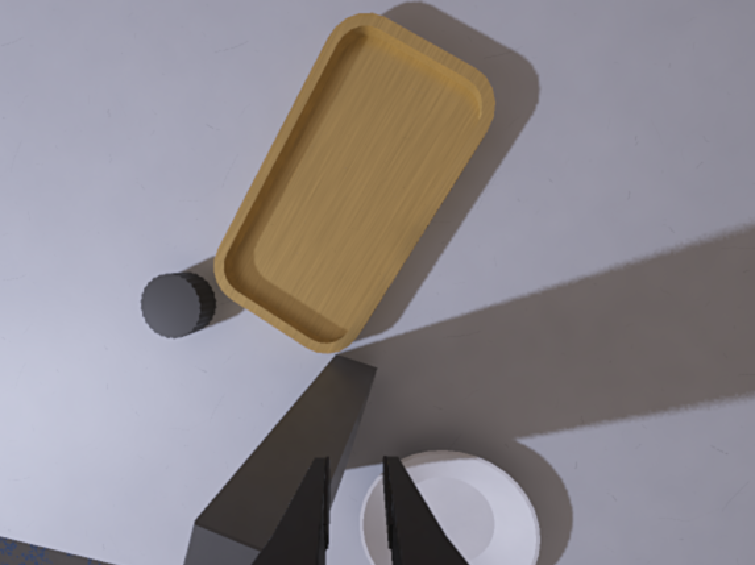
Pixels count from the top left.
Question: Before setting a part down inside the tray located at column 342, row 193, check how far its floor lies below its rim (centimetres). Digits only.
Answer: 1.7

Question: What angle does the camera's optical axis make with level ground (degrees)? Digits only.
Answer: 83

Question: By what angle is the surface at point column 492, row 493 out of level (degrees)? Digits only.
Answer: 30

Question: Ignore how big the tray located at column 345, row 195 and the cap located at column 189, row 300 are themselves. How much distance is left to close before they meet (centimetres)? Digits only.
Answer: 1.9

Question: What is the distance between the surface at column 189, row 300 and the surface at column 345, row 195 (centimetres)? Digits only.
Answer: 15.8

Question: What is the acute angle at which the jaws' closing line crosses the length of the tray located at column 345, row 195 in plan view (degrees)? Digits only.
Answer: 57

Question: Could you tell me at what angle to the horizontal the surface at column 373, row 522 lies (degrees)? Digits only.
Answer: 33

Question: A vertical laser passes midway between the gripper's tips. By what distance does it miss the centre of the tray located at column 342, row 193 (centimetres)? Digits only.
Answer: 11.4

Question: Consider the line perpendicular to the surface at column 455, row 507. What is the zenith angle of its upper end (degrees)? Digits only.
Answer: 0

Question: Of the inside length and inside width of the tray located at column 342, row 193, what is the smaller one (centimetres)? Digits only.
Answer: 12.0

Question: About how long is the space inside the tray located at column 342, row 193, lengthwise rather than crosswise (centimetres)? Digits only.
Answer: 22.6

